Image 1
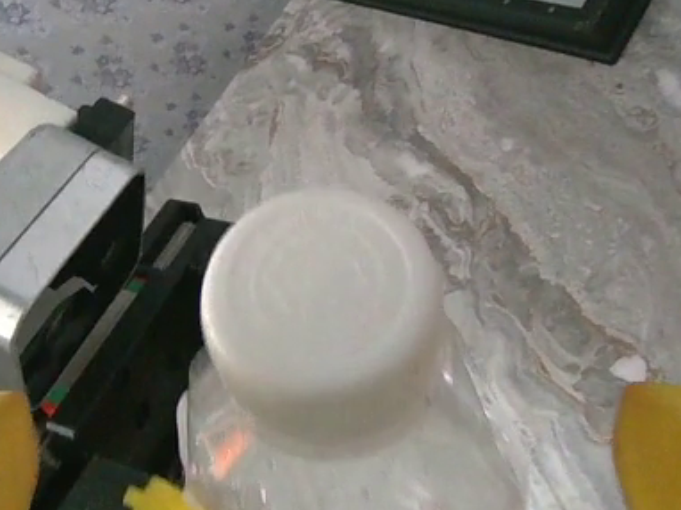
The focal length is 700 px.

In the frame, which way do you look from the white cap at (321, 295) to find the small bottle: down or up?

Down.

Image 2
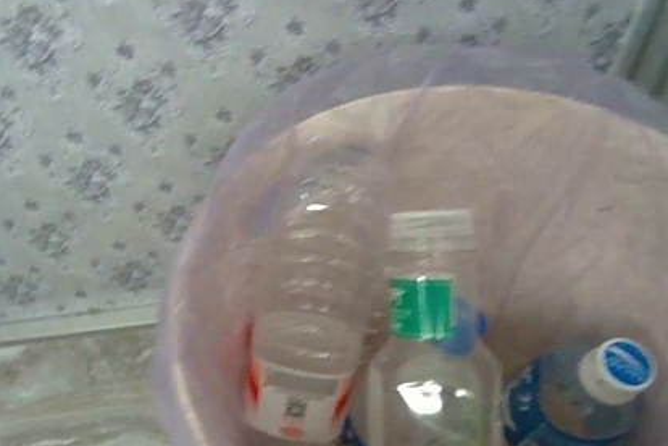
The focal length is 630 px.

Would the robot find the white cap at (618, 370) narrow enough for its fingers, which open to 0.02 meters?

No.

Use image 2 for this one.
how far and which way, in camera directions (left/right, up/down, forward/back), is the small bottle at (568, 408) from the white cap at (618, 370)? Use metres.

0.011 meters to the left; 0.026 meters down; 0.032 meters forward.

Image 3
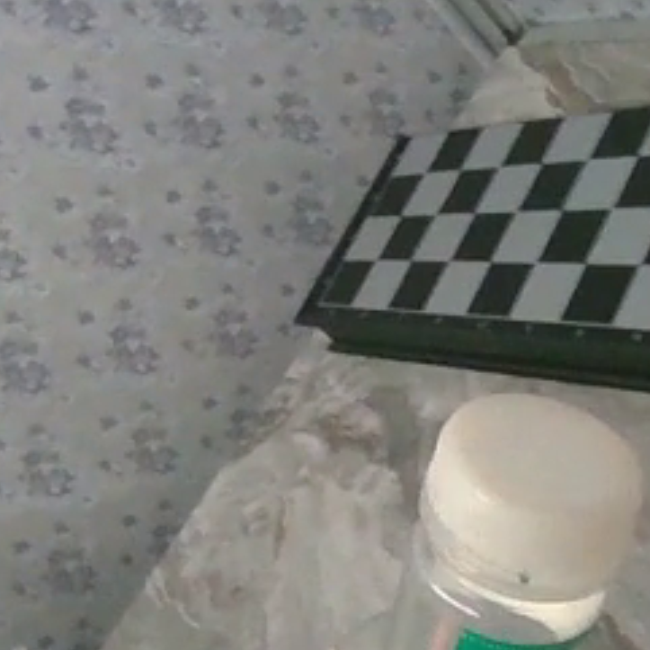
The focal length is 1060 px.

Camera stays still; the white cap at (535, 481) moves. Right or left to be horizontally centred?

Left.

